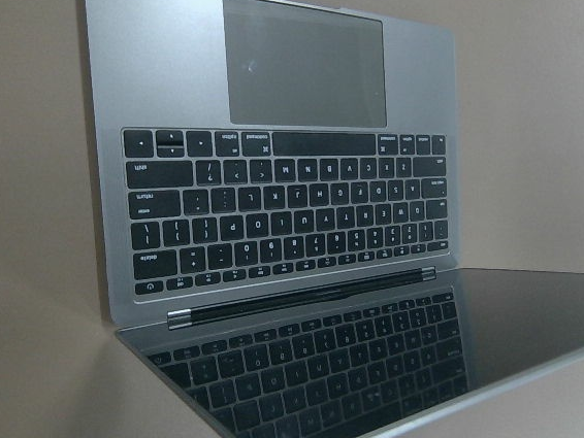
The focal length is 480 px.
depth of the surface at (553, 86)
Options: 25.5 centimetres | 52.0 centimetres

52.0 centimetres

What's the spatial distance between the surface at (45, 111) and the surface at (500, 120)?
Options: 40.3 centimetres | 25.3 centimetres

40.3 centimetres

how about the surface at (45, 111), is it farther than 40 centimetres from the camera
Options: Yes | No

No

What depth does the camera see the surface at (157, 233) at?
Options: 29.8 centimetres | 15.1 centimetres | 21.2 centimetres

29.8 centimetres

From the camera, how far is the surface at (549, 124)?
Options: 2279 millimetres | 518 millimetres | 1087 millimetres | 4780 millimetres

518 millimetres

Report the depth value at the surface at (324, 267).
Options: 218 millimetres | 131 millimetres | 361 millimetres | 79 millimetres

361 millimetres

